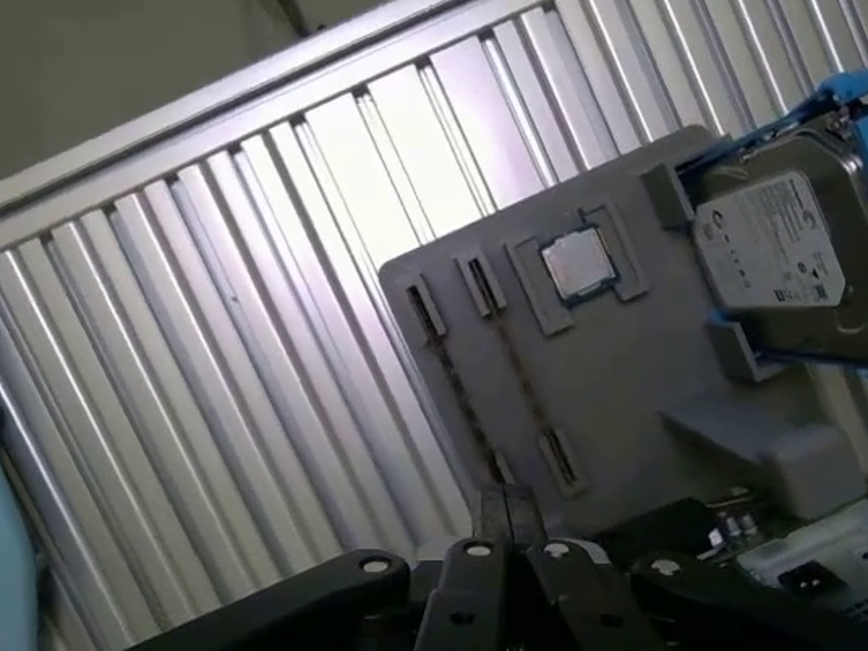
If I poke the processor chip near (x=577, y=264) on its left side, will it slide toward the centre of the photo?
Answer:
no
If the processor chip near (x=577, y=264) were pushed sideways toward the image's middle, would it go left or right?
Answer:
left
